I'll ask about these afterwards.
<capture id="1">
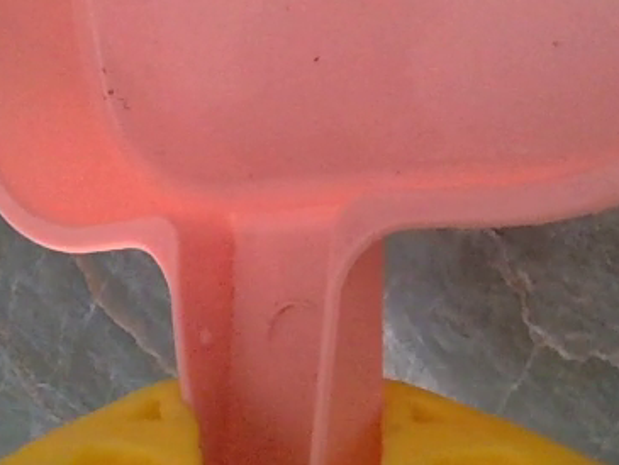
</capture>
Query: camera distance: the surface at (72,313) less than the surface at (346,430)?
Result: no
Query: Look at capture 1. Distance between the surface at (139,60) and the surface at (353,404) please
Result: 3.5 inches
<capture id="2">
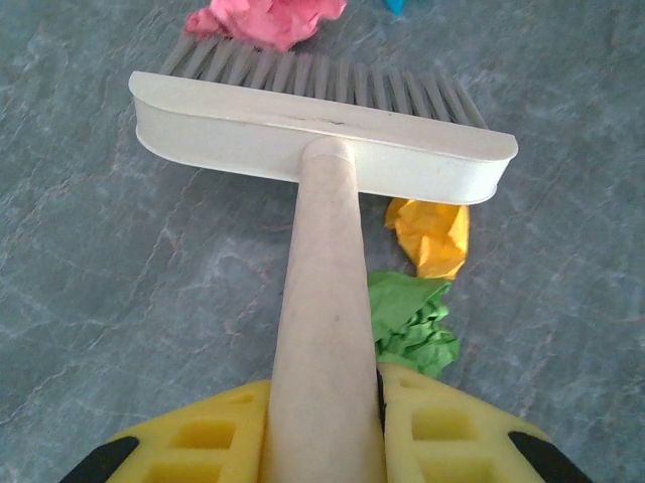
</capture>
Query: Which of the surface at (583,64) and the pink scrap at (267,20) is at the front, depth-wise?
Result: the pink scrap at (267,20)
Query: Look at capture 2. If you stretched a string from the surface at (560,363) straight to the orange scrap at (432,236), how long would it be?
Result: 3.9 inches
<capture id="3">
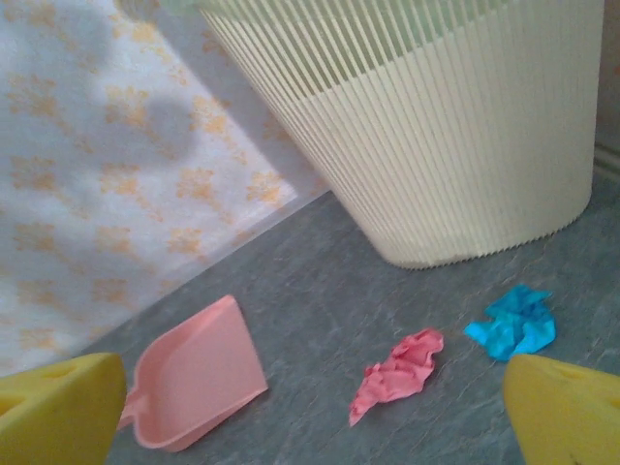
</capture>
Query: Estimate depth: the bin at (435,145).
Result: 9.6 inches
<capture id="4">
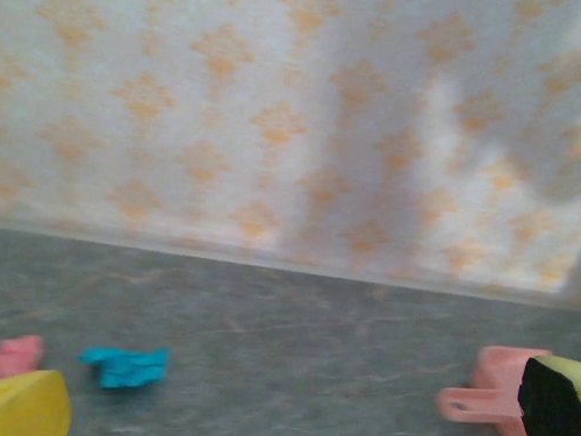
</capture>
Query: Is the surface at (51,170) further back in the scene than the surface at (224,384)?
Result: yes
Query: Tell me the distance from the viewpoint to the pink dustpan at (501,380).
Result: 17.5 inches
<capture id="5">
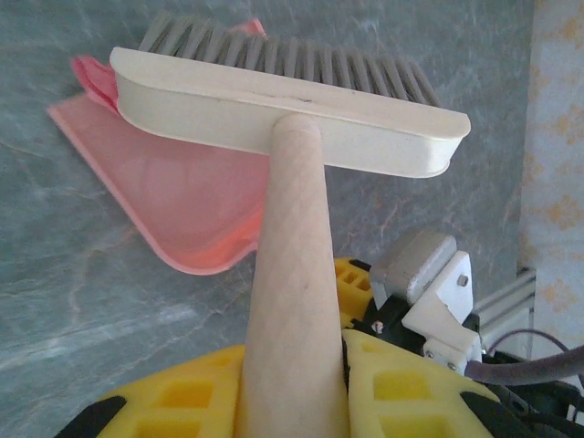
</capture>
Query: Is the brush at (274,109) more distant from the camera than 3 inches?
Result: yes
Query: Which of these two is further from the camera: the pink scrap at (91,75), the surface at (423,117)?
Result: the pink scrap at (91,75)
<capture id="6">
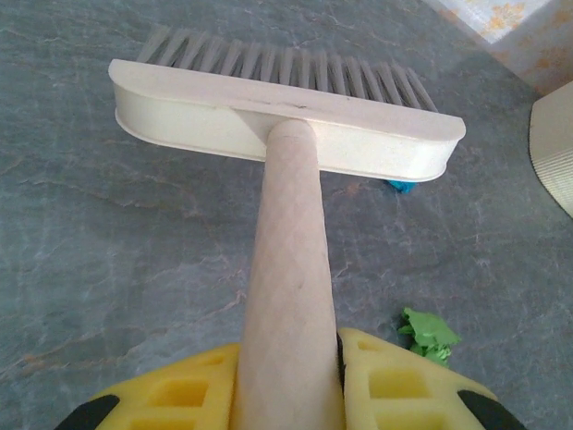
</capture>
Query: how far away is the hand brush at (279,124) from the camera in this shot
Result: 5.7 inches
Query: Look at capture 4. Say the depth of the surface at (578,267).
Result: 25.4 inches
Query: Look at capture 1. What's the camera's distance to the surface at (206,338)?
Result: 3.3 inches
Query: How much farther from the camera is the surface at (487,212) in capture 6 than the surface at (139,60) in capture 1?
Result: 12.9 inches
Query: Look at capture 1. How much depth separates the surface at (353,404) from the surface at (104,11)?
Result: 2.2 inches
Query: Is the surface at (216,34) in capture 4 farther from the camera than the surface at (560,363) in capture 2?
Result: yes
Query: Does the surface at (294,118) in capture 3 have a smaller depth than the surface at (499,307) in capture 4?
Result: yes
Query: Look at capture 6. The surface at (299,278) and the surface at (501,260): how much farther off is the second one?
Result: 14.3 inches
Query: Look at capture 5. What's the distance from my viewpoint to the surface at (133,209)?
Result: 8.7 inches
